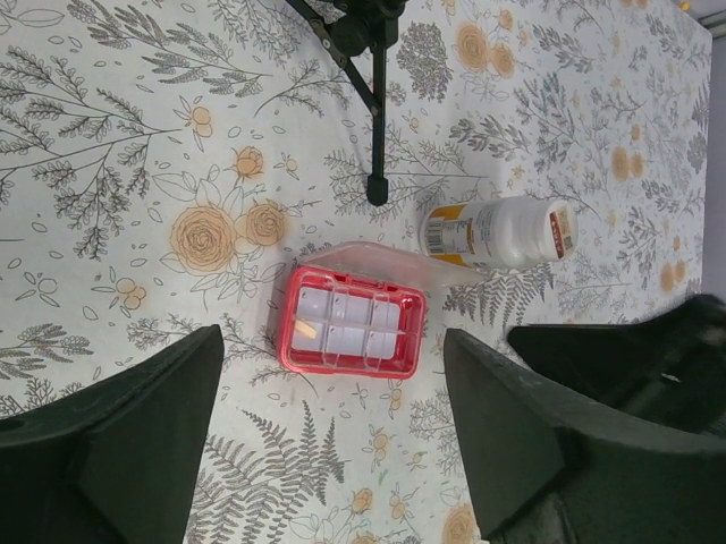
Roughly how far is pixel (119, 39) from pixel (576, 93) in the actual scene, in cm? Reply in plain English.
The real-world distance between pixel (119, 39) and pixel (576, 93) is approximately 44.6 centimetres.
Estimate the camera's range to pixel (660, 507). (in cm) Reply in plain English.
Seen from the camera, pixel (660, 507) lies at a depth of 5.4 centimetres.
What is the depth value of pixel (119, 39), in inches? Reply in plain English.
The z-distance from the camera to pixel (119, 39) is 10.0 inches.
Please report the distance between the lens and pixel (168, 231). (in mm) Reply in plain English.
The distance between the lens and pixel (168, 231) is 270 millimetres.
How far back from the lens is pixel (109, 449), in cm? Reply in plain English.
From the viewpoint of this photo, pixel (109, 449) is 7.4 centimetres away.
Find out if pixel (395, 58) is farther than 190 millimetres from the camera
yes
